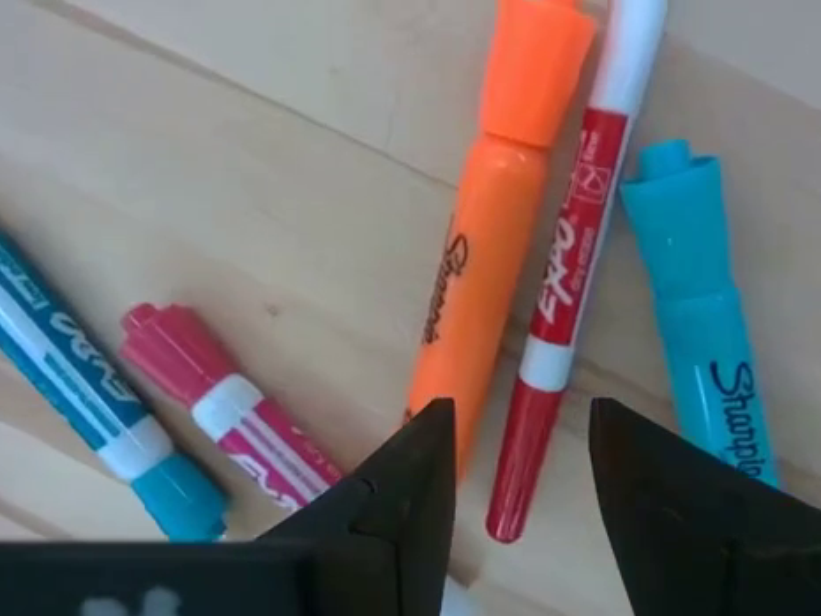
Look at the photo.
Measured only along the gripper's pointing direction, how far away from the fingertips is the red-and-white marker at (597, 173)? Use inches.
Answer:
0.6in
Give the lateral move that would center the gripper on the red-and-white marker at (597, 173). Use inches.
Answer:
0.6in to the right
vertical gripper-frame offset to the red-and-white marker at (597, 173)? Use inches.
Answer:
1.7in up
